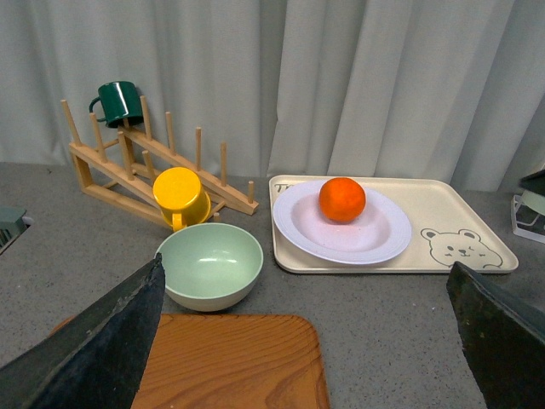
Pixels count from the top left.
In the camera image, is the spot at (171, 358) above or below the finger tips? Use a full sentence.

In the camera image, the spot at (171, 358) is below the finger tips.

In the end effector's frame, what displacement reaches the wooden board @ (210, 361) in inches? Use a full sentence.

Relative to the jaws and in their own frame, the wooden board @ (210, 361) is 3.0 inches to the left, 10.1 inches down and 6.1 inches forward.

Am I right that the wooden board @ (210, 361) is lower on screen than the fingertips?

Yes.

